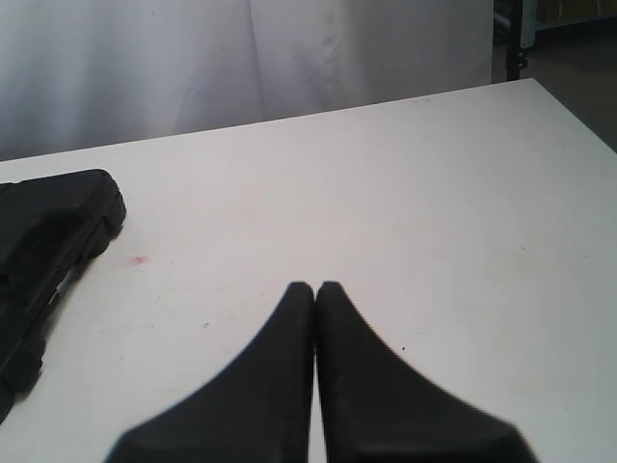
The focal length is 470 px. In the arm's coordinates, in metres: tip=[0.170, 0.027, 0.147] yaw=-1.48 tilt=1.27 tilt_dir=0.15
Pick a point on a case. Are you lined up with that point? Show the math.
Case: pixel (43, 236)
Spot straight below the gripper: below the image
Offset right in the image ≈ -0.271 m
Offset up in the image ≈ 0.263 m
Image right, in the arm's axes = (cos(yaw), sin(yaw)) = (cos(-1.48), sin(-1.48)) = (0.091, -0.996)
Image up, in the arm's axes = (-sin(yaw), cos(yaw)) = (0.996, 0.091)
Move = offset right * image right + offset up * image up = -0.271 * (0.091, -0.996) + 0.263 * (0.996, 0.091) = (0.237, 0.294) m
Goal = tip + move = (0.170, 0.027) + (0.237, 0.294) = (0.407, 0.321) m
Length of the move = sqrt(0.237^2 + 0.294^2) = 0.378 m
Lined up (within 0.02 m)? 0.378 >= 0.02, so no
